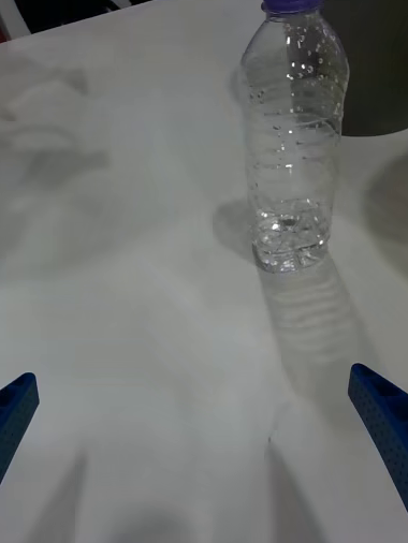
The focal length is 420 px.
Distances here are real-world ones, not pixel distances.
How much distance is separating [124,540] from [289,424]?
116 mm

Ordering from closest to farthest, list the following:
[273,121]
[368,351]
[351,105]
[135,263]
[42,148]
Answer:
1. [273,121]
2. [368,351]
3. [135,263]
4. [351,105]
5. [42,148]

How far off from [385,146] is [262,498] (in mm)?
356

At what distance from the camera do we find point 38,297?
0.36 m

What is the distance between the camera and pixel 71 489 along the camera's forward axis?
0.835 feet

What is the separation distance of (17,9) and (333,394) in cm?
215.6

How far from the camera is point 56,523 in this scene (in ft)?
0.80

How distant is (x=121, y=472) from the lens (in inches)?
10.18

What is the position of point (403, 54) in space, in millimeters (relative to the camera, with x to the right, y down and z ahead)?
(180, -197, 378)

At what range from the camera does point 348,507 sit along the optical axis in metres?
0.23

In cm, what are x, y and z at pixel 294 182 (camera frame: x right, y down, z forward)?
(5.9, -5.8, 27.7)

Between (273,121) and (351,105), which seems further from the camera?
(351,105)

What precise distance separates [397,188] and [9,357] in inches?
14.42

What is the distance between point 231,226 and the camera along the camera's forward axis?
0.39 meters

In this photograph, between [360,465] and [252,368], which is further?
[252,368]

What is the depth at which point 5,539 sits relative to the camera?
239 millimetres

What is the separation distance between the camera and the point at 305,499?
238 mm

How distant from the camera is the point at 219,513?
23.8 cm

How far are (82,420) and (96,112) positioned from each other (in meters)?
0.44

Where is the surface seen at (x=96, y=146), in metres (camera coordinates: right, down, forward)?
(-0.134, -0.156, 0.517)

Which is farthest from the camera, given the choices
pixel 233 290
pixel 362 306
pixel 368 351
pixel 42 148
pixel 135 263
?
pixel 42 148

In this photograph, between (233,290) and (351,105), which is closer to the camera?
(233,290)

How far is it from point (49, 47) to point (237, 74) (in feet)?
1.35
